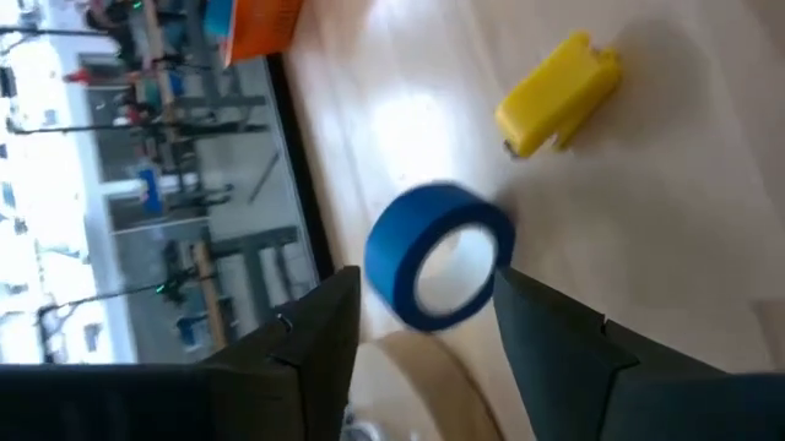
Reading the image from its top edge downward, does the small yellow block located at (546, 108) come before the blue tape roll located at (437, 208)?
Yes.

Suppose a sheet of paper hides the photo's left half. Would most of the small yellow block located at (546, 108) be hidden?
No.

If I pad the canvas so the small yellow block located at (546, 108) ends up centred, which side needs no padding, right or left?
Left.

